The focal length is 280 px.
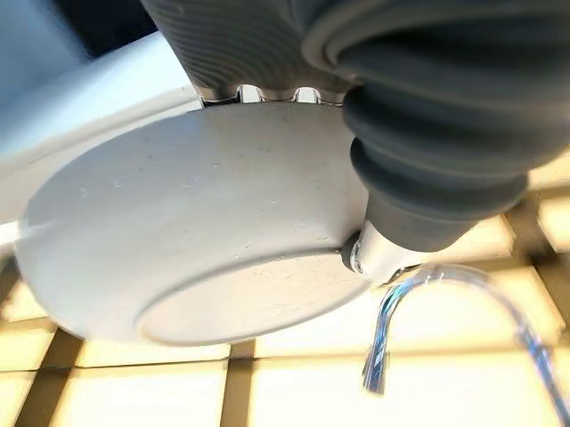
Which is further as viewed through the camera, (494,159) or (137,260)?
(137,260)

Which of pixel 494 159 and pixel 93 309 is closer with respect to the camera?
pixel 494 159

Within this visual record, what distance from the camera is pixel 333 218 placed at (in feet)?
0.374

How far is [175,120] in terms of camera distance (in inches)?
3.48

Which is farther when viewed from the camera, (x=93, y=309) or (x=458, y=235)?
(x=93, y=309)

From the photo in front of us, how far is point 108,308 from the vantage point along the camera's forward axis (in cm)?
12.0

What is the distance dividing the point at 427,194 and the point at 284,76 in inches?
2.31

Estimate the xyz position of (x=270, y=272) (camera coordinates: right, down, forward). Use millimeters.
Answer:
(-12, 25, 159)

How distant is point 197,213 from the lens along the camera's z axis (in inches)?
4.03

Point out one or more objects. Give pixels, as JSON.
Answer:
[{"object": "shallow white round plate", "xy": [188, 231]}]

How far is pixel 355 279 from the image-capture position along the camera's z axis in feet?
0.607

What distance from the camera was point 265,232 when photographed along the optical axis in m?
0.110

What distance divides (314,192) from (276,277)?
7.2cm

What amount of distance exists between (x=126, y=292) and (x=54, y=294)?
0.027 meters

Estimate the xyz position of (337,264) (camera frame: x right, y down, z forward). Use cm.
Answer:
(2.7, 2.0, 15.8)

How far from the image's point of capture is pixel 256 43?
0.076 m

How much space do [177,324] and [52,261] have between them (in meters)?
0.075

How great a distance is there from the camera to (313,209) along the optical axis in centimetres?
11.0
